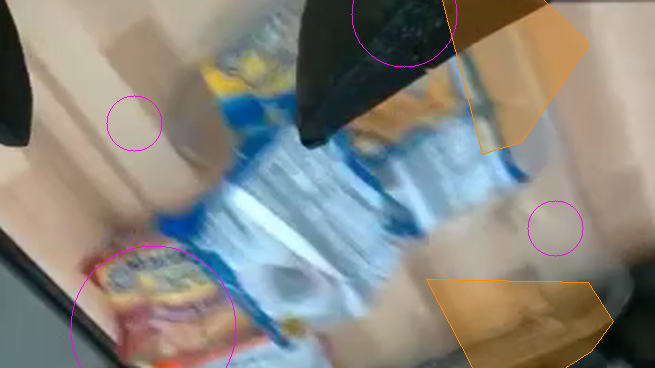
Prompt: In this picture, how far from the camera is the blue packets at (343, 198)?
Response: 33.7 cm

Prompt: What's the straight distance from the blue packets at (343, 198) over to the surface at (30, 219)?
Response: 22.3 cm

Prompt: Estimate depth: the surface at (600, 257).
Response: 47.0 cm

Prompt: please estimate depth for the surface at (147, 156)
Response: 38.4 cm

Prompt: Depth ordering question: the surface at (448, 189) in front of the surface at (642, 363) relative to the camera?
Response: Yes

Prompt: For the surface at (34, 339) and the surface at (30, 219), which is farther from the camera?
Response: The surface at (34, 339)

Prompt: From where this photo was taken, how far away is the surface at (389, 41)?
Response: 7.0 cm

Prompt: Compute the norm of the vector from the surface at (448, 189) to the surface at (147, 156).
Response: 18.8 cm

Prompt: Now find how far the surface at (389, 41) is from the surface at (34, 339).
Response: 167.1 cm

